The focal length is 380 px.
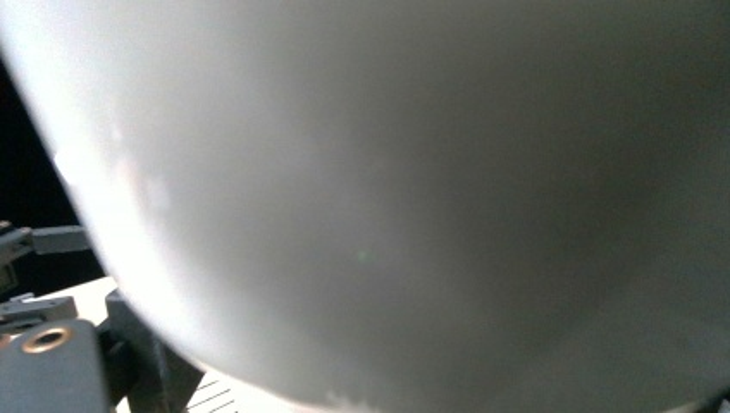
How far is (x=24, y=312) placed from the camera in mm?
274

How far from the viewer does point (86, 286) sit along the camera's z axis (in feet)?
1.46

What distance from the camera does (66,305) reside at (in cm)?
28.5
